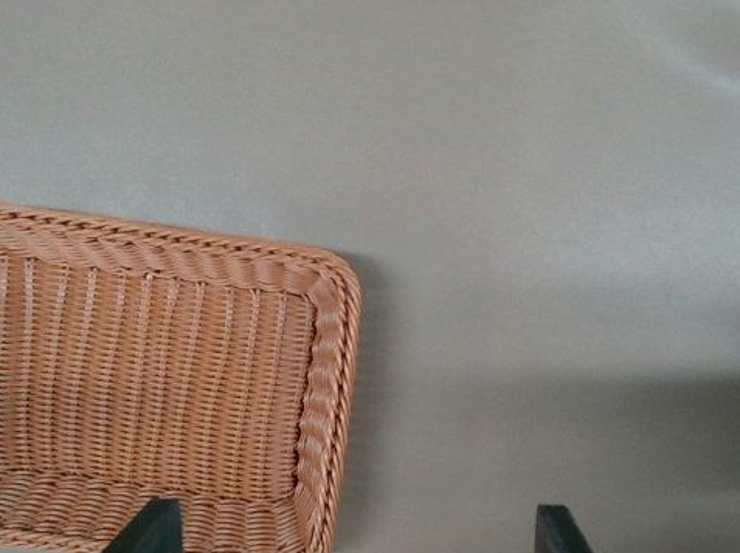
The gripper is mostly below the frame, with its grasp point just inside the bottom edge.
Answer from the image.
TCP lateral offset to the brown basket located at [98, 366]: left by 23 cm
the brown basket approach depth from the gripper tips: 32 cm
